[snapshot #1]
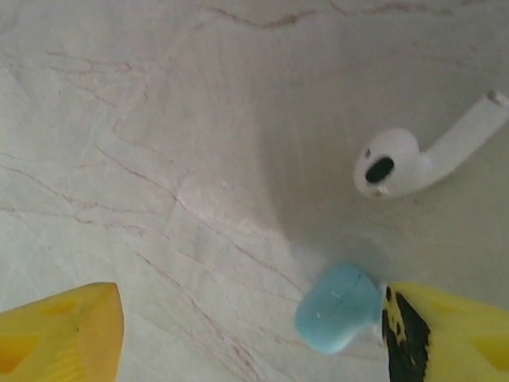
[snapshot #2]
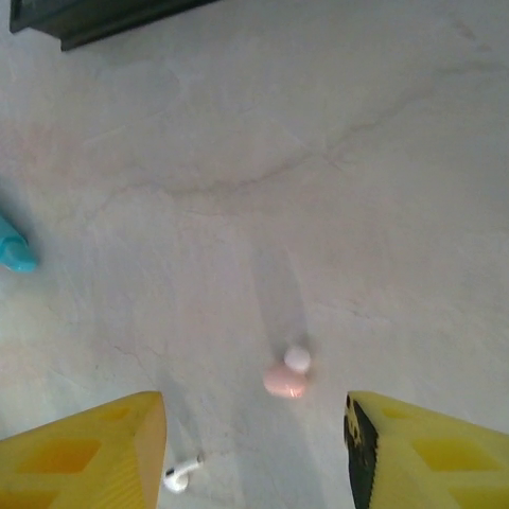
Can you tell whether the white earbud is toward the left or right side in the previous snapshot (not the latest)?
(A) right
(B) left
(A) right

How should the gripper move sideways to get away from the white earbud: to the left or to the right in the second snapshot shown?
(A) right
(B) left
(A) right

